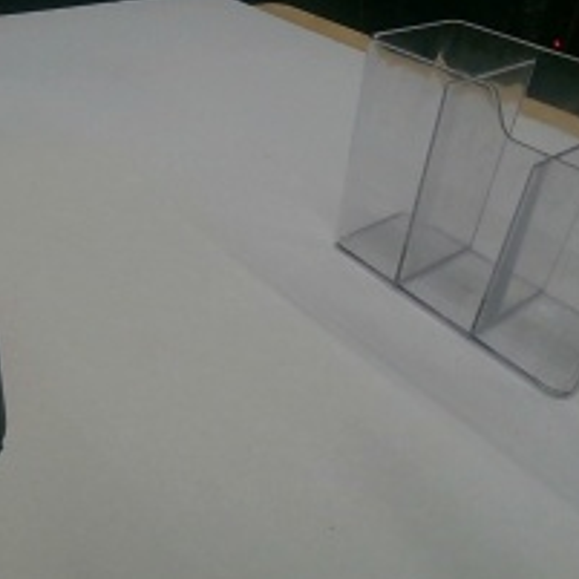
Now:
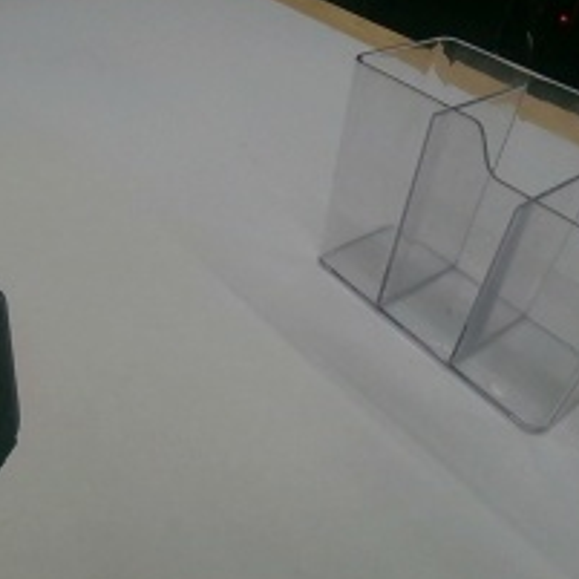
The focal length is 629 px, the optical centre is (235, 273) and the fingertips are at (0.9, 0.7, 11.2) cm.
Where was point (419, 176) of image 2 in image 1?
[432, 155]
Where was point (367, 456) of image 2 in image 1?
[393, 422]
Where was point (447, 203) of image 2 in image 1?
[459, 189]
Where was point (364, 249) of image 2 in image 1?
[380, 232]
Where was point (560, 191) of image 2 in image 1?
[577, 151]
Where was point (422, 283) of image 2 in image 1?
[438, 263]
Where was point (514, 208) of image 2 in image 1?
[532, 166]
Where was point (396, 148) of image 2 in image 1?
[409, 124]
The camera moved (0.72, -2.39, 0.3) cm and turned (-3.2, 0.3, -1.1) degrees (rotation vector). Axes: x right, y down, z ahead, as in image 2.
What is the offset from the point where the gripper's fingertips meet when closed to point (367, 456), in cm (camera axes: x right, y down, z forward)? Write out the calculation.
Match in image 1: (393, 422)
Lens distortion: small
Corrected for the turn = (393, 422) rotated by (3.2, -0.3, 1.1) degrees = (385, 388)
Shift in y = 388 − 456 = -68 px
Pixels from centre = 388 − 273 = 115 px
Depth = (focal length × move down − pixels from centre × move ahead) ÷ shift = (629 × (-2.39) − 115 × 0.3) ÷ (-68) = (-1503.31 − 34.5) ÷ (-68) = -1537.81 ÷ (-68) = 22.6 cm
Right of the camera = (x − centre x) × depth ÷ focal length = (367 − 235) × 22.6 ÷ 629 = 4.7 cm
Down from the camera = (y − centre y) × depth ÷ focal length = (456 − 273) × 22.6 ÷ 629 = 6.6 cm
Offset = (right, down, depth) − fingertips = (4.7, 6.6, 22.6) − (0.9, 0.7, 11.2) = (3.8, 5.9, 11.4) cm
Between the fingers? no
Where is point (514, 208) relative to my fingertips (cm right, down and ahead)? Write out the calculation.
Match in image 1: (532, 166)
Lens distortion: small
Corrected for the turn = (532, 166) rotated by (3.2, -0.3, 1.1) degrees = (534, 136)
Shift in y = 136 − 208 = -72 px
Pixels from centre = 136 − 273 = -137 px
Depth = (focal length × move down − pixels from centre × move ahead) ÷ shift = (629 × (-2.39) − (-137) × 0.3) ÷ (-72) = (-1503.31 − (-41.1)) ÷ (-72) = -1462.21 ÷ (-72) = 20.3 cm
Right of the camera = (x − centre x) × depth ÷ focal length = (514 − 235) × 20.3 ÷ 629 = 9.0 cm
Down from the camera = (y − centre y) × depth ÷ focal length = (208 − 273) × 20.3 ÷ 629 = -2.1 cm
Offset = (right, down, depth) − fingertips = (9.0, -2.1, 20.3) − (0.9, 0.7, 11.2) = (8.1, -2.8, 9.1) cm
Between the fingers? no
